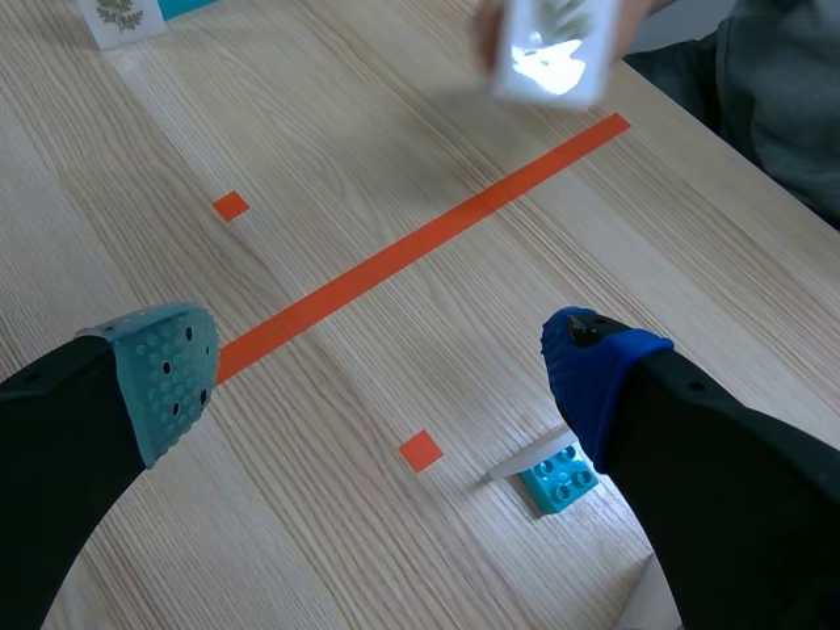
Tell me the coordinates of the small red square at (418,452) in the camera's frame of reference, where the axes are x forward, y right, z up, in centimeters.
30.8, -0.5, -8.4

